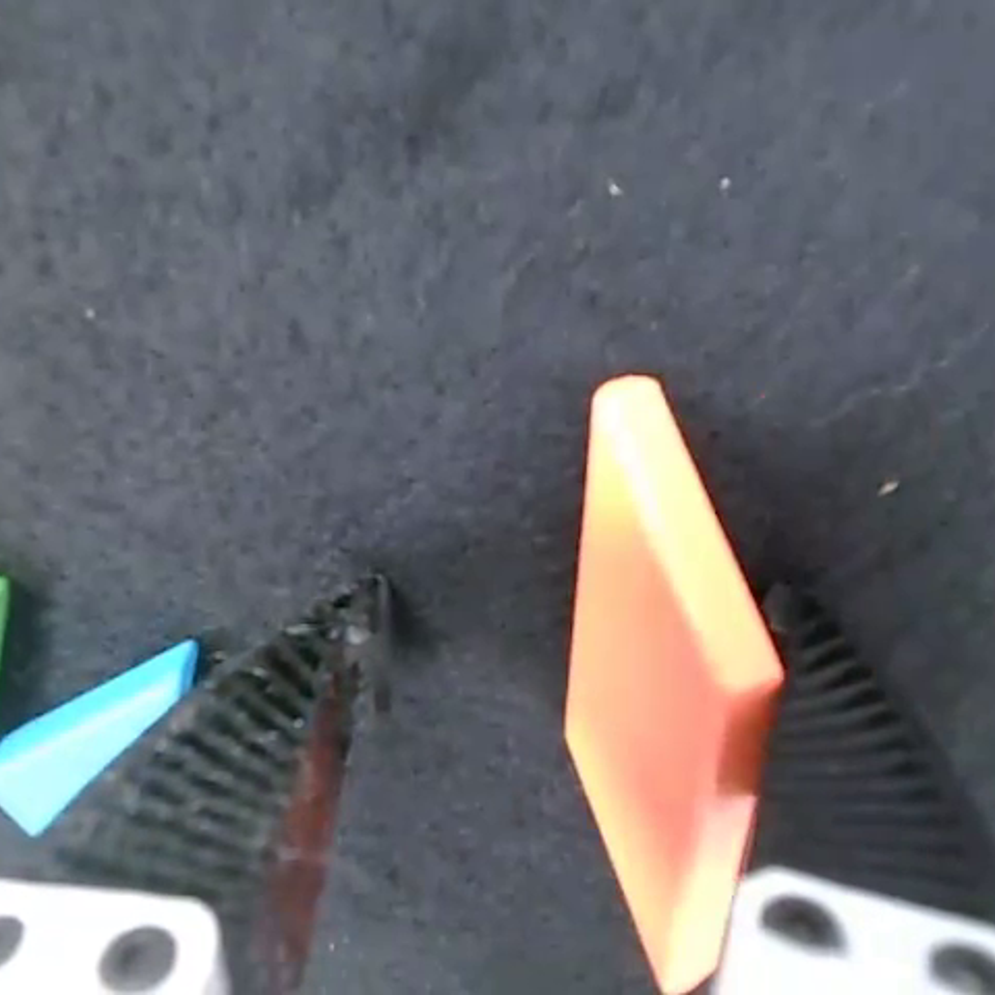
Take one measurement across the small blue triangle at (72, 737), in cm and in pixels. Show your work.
Physical size ≈ 3.1 cm
Endpoints: (0, 807), (165, 649)
Size in pixels = sqrt((165 - 0)^2 + (807 - 649)^2) = 228 px
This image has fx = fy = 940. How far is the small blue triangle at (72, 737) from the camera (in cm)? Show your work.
Distance from the camera = focal length * physical size / size in pixels = 940 * 3.1 / 228 = 12.8 cm
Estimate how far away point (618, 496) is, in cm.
10.4
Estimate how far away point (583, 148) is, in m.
0.097
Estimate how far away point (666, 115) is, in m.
0.095
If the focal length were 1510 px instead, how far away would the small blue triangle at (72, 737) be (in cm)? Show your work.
Distance from the camera = focal length * physical size / size in pixels = 1510 * 3.1 / 228 = 20.5 cm
